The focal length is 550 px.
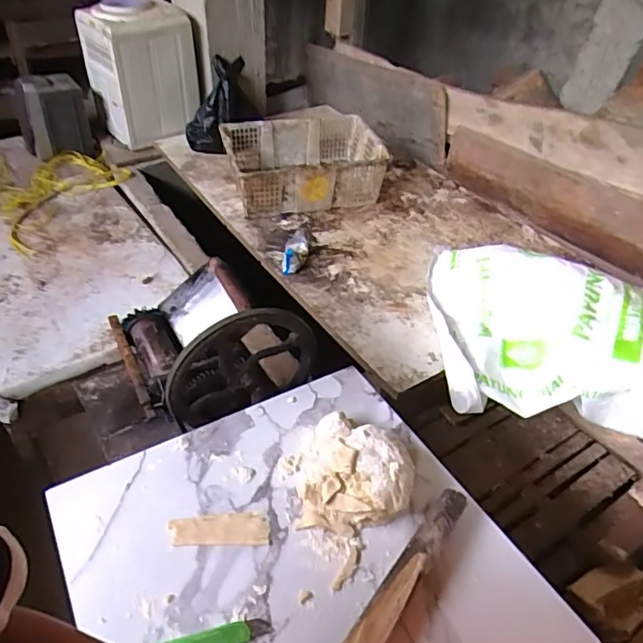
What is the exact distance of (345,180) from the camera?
1.593 metres

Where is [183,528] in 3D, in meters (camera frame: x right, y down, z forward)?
(-0.172, 0.258, 0.678)

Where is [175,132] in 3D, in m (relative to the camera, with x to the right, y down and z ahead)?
(-0.493, -0.636, 1.838)

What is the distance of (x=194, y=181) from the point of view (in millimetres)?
1730

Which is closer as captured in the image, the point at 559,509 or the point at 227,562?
the point at 227,562

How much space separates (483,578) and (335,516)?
0.188 metres

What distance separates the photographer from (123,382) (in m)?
1.136

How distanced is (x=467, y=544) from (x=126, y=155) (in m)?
1.668

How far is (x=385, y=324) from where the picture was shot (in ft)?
4.239

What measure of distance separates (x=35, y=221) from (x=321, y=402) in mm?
1170

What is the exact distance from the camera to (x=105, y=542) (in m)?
0.666

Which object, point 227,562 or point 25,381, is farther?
point 25,381

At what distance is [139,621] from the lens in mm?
590

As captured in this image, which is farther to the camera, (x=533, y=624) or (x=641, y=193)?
(x=641, y=193)

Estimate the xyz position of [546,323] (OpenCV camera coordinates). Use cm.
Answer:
(46.5, 0.4, 115.2)

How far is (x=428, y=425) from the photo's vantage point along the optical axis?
130.8 centimetres

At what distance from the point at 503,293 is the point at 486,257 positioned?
0.350 ft

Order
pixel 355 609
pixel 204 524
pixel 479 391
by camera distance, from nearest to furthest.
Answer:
pixel 355 609 → pixel 204 524 → pixel 479 391

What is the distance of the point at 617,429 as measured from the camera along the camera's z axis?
42.59 inches

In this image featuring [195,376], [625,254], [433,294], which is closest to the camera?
[195,376]

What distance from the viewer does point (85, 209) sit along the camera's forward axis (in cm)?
161.3

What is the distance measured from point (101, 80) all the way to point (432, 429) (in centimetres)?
143.4

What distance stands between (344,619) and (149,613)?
0.705ft
